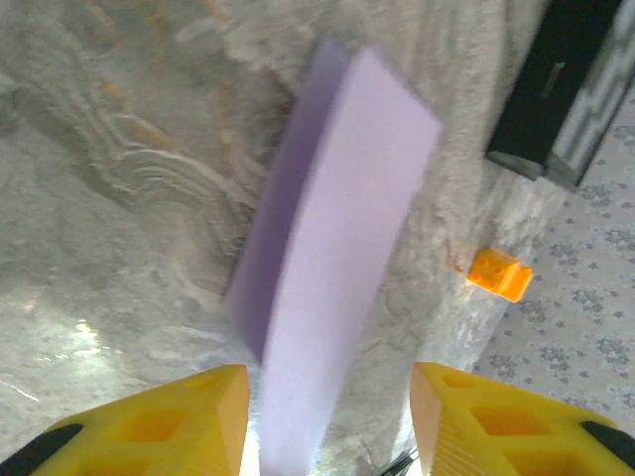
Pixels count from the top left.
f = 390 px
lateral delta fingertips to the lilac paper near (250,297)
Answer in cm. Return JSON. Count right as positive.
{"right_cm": -3.0}
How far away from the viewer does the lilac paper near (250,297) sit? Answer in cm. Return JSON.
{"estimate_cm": 15.2}
